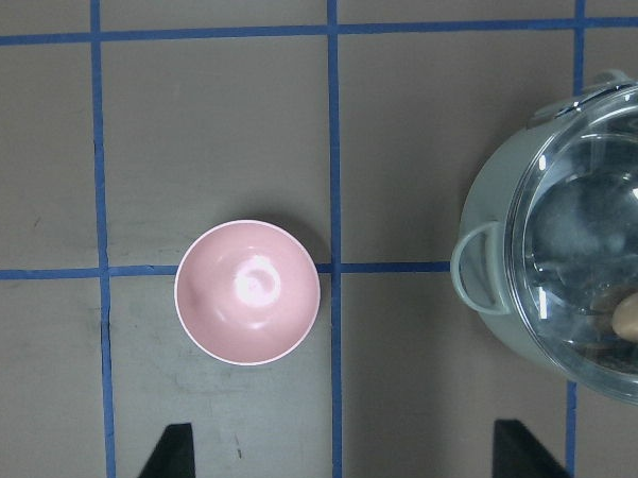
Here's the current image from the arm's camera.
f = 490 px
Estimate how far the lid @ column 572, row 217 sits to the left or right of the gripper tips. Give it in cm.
Estimate: 23.4 cm right.
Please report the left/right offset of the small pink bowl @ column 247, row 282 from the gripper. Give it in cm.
It comes to 6.7 cm left.
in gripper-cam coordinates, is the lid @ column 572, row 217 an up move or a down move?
The answer is up.
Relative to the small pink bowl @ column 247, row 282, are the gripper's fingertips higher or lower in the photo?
In the photo, the gripper's fingertips appear lower than the small pink bowl @ column 247, row 282.
